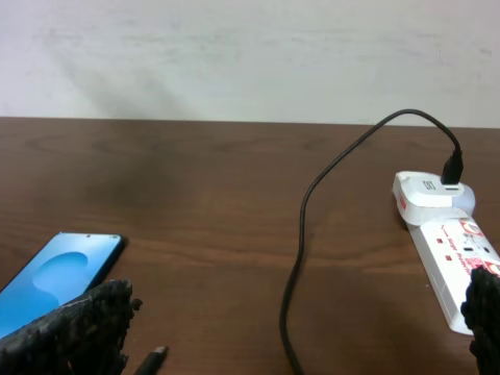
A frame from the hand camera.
**What horizontal direction, left or right, takes the phone to the black plug in this picture?**
Right

**Which vertical direction in the image is the black plug from the phone? Answer up or down.**
Up

